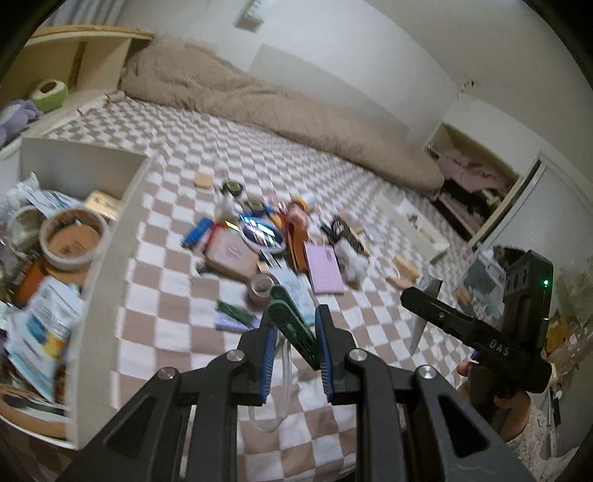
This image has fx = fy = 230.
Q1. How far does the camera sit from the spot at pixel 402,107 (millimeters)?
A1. 1198 millimeters

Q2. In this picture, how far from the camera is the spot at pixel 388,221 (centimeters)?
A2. 77.0 centimeters

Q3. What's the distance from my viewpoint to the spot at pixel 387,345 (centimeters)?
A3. 34.0 centimeters

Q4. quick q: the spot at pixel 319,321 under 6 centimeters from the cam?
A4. no

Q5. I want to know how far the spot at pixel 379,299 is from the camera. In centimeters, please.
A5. 42.3 centimeters

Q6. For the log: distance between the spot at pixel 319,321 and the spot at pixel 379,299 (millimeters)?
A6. 358 millimeters

